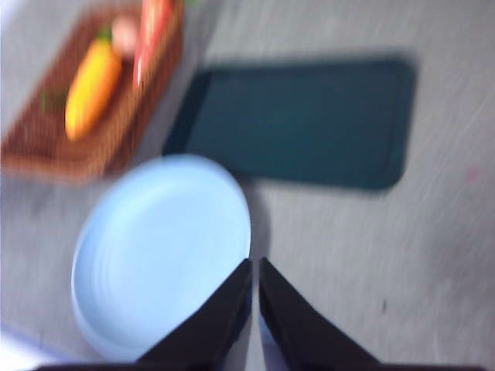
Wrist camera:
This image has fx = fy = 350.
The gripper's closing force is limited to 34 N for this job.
> Does the end effector have to travel left to line up with the plate at pixel column 163, row 247? Answer yes or no.
yes
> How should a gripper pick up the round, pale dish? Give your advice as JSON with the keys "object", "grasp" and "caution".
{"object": "round pale dish", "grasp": "pinch the rim gently from one side", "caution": "keep it level and avoid squeezing hard"}
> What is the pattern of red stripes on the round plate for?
The round plate has no red stripes; it looks plain and pale blue.
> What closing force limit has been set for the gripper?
34 N
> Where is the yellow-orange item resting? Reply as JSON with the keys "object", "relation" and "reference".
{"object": "yellow-orange item", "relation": "in", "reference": "brown basket"}
> How far is the plate at pixel column 163, row 247 in front of your fingers, counting only the gripper's forward direction (centimetres)?
20.9
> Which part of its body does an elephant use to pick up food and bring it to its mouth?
An elephant uses its trunk to pick up food and bring it to its mouth.
